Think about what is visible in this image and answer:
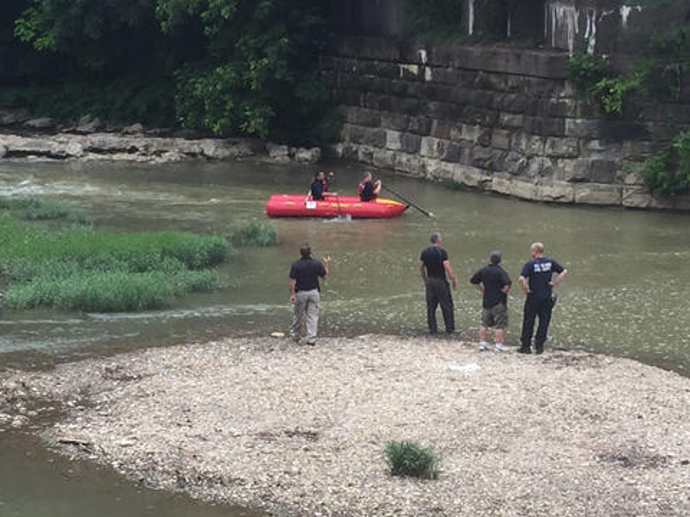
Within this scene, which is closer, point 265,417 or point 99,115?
point 265,417

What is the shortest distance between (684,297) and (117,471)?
1262cm

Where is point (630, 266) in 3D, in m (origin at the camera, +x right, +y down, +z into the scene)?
(5.67, 0.16, 28.01)

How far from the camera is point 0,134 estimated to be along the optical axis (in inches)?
1750

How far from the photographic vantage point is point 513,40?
37024 millimetres

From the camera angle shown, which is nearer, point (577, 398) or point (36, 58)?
point (577, 398)

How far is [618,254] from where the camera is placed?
29.0 metres

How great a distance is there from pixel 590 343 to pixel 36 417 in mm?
8786

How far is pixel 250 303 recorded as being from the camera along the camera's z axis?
24.6m

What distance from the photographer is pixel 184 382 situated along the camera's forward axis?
19390 mm

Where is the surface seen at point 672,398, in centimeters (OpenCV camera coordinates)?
(437, 187, 1880)

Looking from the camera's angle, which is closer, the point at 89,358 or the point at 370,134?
the point at 89,358

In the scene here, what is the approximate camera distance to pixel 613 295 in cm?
2549

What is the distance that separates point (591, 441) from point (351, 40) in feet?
87.8

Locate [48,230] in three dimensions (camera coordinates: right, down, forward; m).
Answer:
(-6.26, -0.59, 30.01)

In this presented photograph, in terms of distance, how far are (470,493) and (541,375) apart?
177 inches

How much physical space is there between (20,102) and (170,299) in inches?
1001

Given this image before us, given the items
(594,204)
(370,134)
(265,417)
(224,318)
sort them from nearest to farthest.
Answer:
(265,417) < (224,318) < (594,204) < (370,134)

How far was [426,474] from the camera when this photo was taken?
15927mm

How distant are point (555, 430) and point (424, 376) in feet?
8.56

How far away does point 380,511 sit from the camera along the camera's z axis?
15.1 meters

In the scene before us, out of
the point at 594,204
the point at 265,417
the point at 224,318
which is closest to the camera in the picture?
the point at 265,417

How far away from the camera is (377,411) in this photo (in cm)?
1810
